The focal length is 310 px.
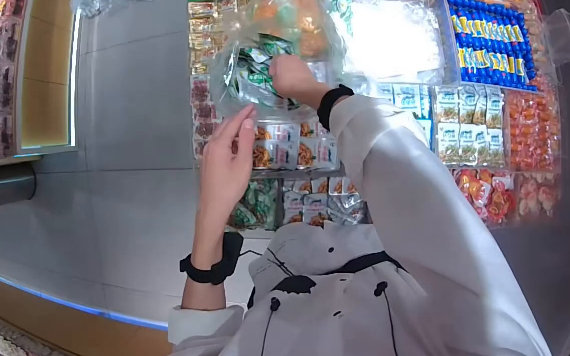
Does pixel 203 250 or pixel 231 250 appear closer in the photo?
pixel 203 250

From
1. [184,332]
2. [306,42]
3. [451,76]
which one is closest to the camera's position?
[184,332]

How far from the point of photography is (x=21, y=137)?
3.828 feet

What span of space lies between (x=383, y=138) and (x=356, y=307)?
21.0 centimetres

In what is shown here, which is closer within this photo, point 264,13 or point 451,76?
point 451,76

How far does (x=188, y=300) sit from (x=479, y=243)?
0.382 metres

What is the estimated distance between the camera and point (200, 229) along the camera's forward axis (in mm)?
396

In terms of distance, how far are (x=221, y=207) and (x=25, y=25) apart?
1741 mm

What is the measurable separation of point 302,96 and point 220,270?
280 mm

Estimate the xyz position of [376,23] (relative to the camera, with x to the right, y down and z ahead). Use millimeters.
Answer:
(224, -357, 632)

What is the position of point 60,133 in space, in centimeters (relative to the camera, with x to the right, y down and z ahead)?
(-135.9, -28.7, 149.9)

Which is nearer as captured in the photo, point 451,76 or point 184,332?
point 184,332

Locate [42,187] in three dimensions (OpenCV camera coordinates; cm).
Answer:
(-181.4, 7.0, 178.4)

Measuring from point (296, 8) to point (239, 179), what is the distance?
1.717ft

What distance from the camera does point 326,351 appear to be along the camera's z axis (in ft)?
0.887

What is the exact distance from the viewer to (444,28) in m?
0.572

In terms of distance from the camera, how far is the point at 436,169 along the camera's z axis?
27.1 cm

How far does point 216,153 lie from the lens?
1.252 ft

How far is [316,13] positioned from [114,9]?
62.32 inches

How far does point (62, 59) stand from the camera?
147.4 centimetres

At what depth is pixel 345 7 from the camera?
0.583 m

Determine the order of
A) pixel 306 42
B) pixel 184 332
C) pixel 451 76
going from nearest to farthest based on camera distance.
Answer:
1. pixel 184 332
2. pixel 451 76
3. pixel 306 42

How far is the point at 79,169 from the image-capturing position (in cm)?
173.3
